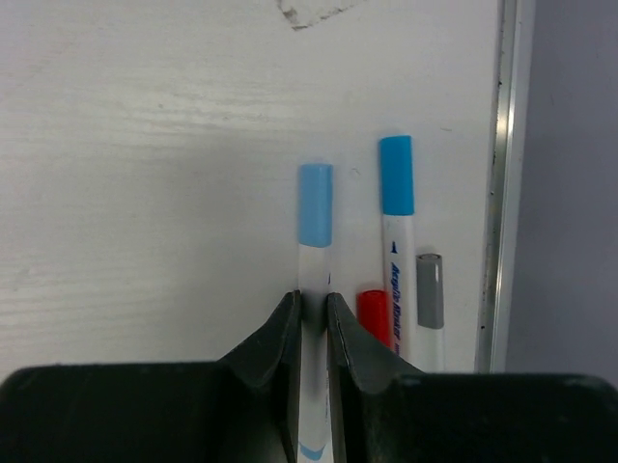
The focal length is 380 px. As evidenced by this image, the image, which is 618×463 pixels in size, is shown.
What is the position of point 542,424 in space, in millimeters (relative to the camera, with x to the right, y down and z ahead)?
(19, 15, 31)

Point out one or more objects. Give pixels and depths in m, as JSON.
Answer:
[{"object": "pen", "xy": [313, 265], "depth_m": 0.148}, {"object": "light blue cap", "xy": [315, 204], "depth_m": 0.144}]

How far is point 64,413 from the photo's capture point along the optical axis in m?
0.031

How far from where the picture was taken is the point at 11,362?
0.130 meters

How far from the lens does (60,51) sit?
0.117 meters

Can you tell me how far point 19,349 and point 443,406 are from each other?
0.497 ft

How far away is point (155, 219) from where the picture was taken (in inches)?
5.26

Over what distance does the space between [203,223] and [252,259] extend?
23mm

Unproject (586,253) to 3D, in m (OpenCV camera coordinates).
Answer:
(0.119, 0.007, 0.165)

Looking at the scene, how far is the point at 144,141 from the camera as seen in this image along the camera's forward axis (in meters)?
0.128

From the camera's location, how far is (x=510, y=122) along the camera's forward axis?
169 mm

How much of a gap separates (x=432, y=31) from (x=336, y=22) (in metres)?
0.040

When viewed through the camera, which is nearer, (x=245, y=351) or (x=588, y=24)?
(x=245, y=351)

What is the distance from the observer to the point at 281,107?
0.138m

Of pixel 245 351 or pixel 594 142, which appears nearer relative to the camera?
pixel 245 351

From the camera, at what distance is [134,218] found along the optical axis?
0.432ft

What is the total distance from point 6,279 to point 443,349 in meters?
0.172
